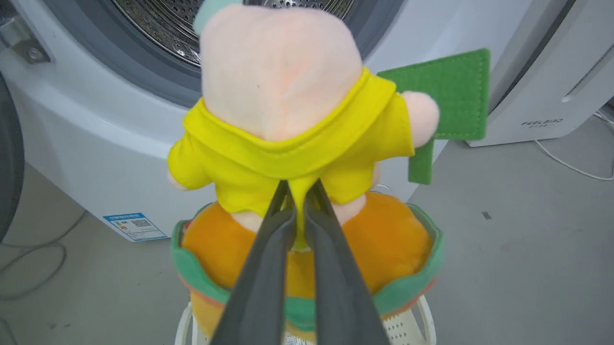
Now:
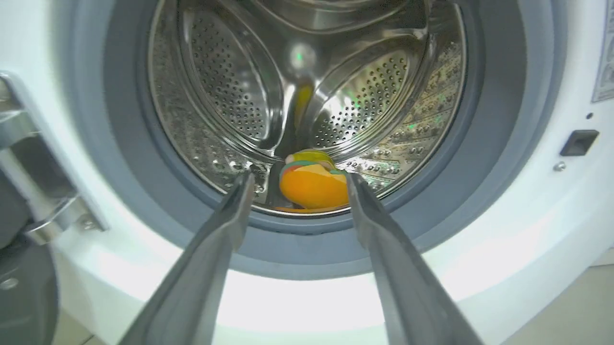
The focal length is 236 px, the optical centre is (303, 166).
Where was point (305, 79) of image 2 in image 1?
out of view
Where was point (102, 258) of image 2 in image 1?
[55, 94]
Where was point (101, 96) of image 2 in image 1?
out of view
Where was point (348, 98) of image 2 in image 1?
out of view
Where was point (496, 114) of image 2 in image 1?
out of view
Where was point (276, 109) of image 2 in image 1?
out of view
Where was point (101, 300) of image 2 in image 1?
[65, 145]
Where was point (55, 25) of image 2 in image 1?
out of view
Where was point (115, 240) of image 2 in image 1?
[65, 75]
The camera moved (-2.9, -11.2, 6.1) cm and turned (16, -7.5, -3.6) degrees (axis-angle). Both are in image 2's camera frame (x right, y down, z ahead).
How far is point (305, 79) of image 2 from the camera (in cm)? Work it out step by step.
In image 1: out of view, so can't triangulate
Depth by eye: about 53.2 cm
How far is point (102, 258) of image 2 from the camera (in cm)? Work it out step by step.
In image 1: (55, 94)
Lens distortion: too large to triangulate
Depth by eye: about 23.3 cm
